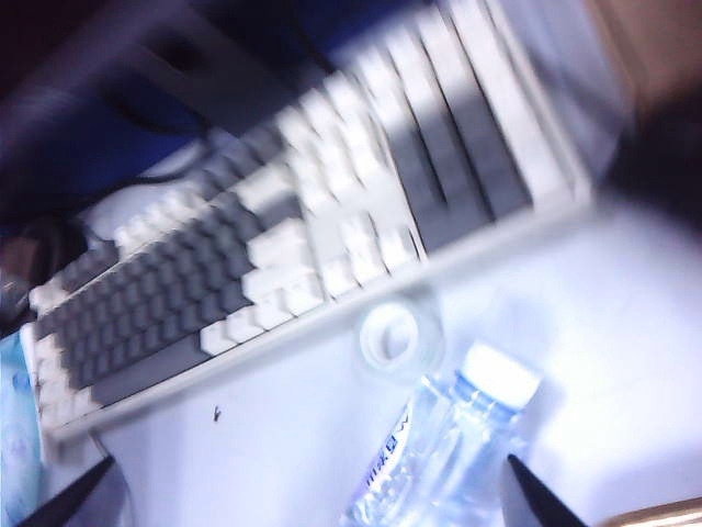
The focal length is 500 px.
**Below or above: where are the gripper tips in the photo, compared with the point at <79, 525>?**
above

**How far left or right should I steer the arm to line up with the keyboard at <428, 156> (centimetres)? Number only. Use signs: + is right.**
4.3

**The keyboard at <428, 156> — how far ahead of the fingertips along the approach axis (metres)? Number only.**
0.194

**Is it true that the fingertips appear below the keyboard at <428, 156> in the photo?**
yes

